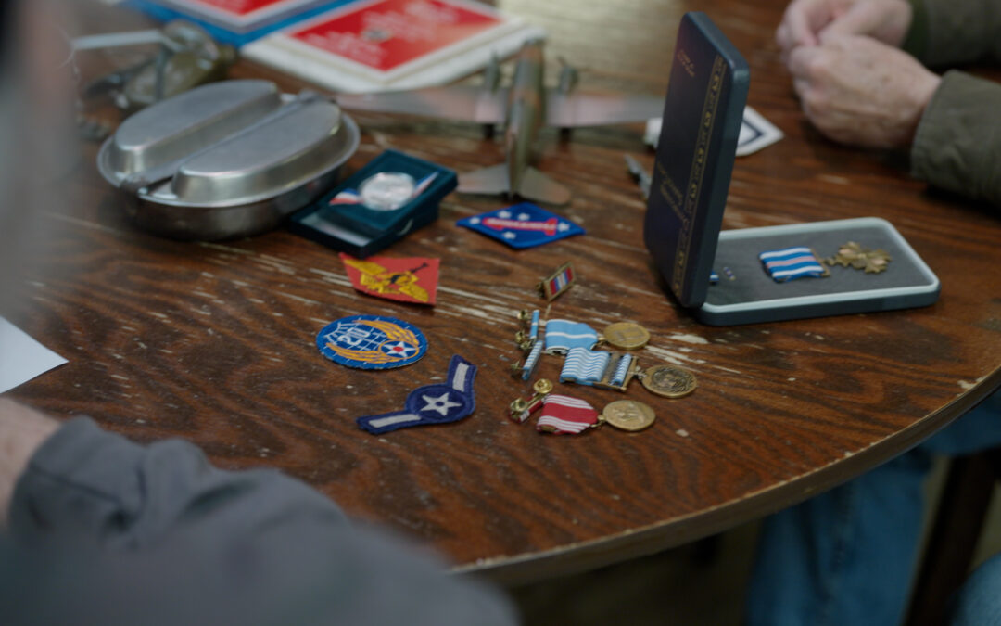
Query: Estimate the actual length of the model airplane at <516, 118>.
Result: around 25.6 centimeters
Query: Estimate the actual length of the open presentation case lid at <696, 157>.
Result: around 17.9 centimeters
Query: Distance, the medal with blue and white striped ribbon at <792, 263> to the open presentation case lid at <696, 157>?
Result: around 12.5 centimeters
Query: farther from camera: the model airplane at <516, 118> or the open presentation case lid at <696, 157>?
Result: the model airplane
